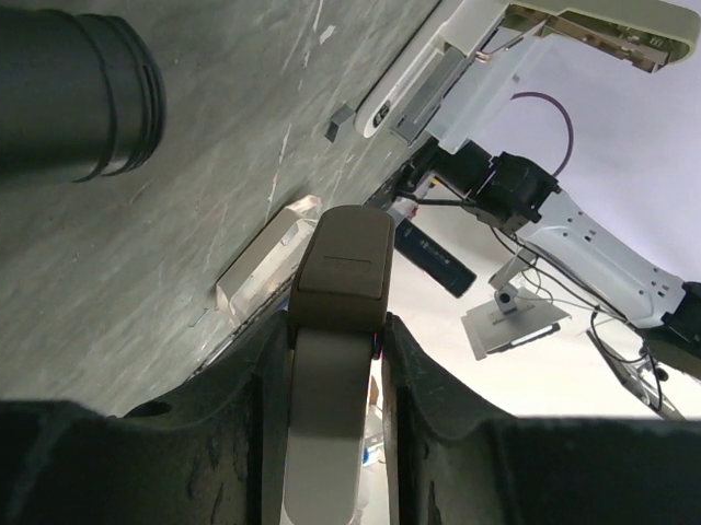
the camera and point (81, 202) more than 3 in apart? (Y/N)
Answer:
Y
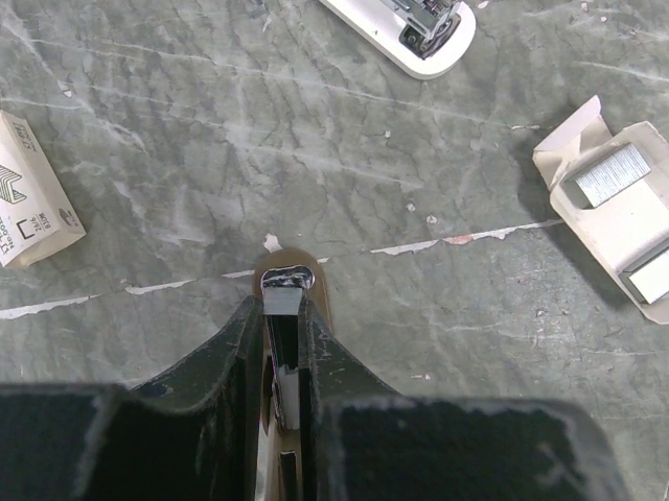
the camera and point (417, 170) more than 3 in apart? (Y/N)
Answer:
Y
